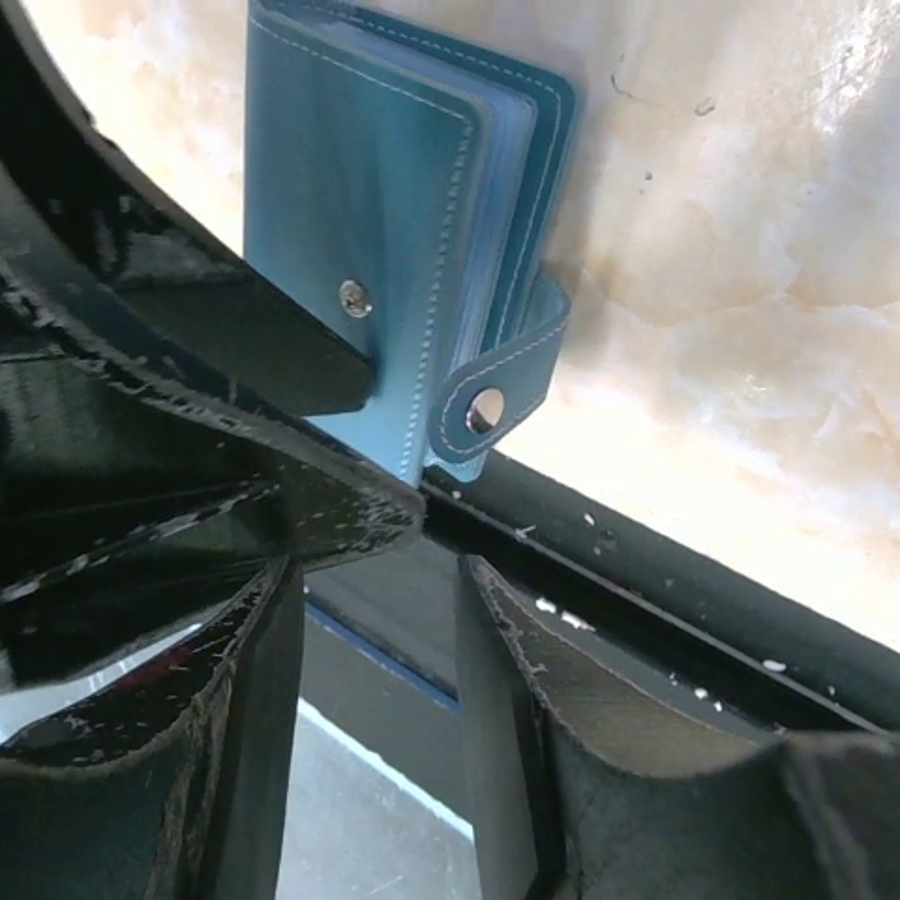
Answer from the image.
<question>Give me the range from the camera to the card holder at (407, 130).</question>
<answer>About 6.3 in</answer>
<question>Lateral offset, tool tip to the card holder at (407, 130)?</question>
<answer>0.2 in to the right</answer>
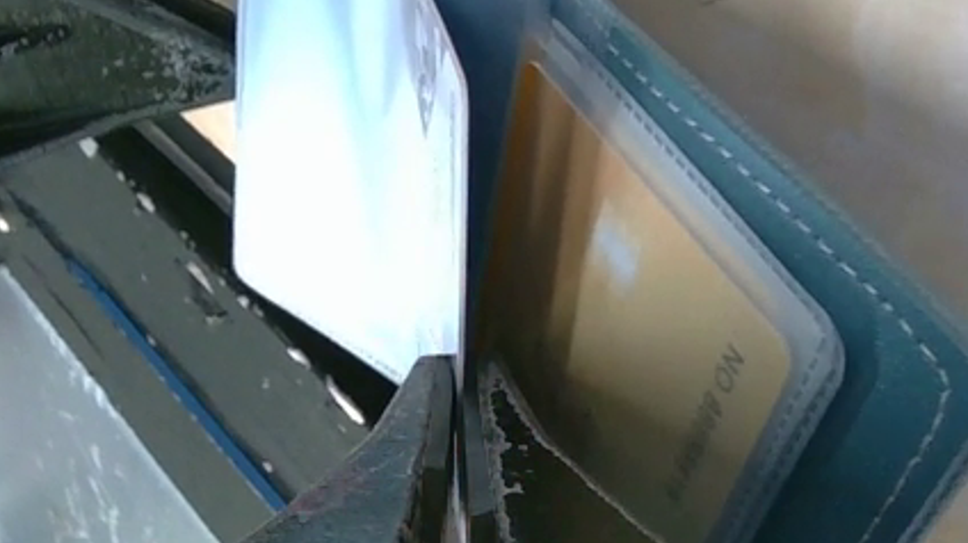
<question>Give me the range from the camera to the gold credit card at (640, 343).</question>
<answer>About 5.2 in</answer>
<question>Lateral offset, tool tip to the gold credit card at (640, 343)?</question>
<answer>1.0 in to the right</answer>
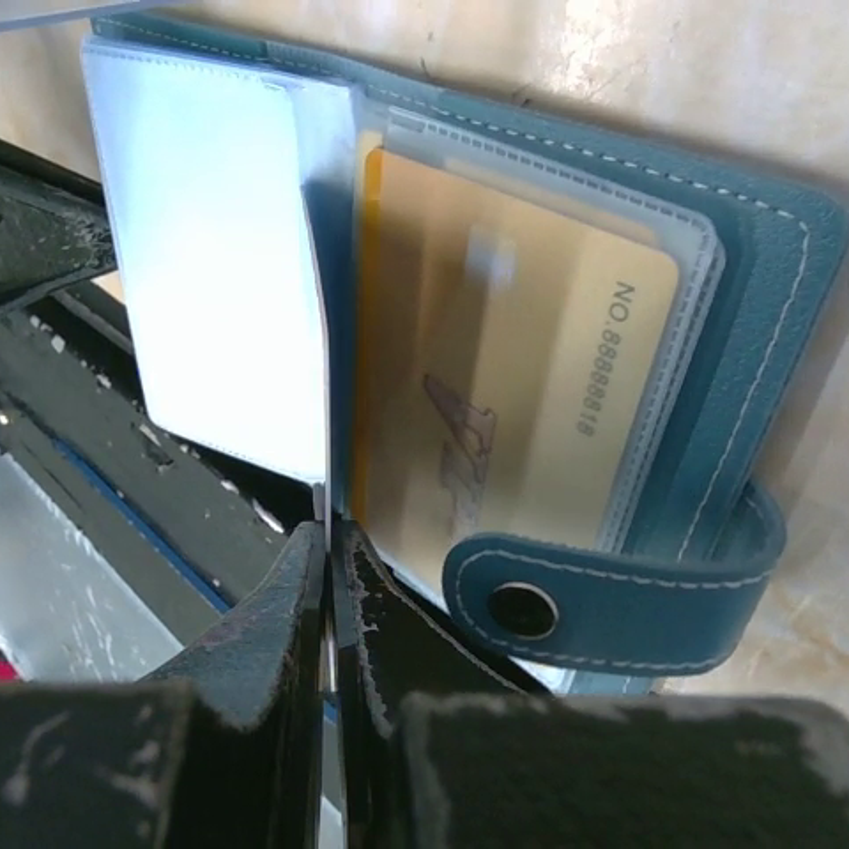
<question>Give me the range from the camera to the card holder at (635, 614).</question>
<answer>About 3.9 in</answer>
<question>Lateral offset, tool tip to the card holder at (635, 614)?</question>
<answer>1.6 in to the right</answer>
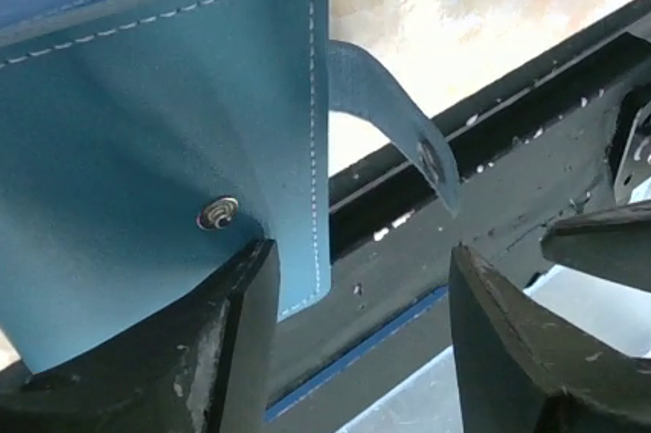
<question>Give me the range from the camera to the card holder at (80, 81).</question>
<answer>About 3.8 in</answer>
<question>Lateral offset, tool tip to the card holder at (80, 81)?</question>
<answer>1.6 in to the left</answer>
